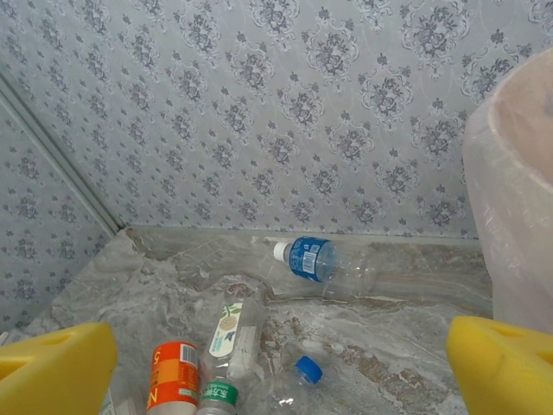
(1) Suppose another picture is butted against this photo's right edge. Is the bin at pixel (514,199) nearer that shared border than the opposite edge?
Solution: Yes
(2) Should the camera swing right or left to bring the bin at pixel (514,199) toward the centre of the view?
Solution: Right
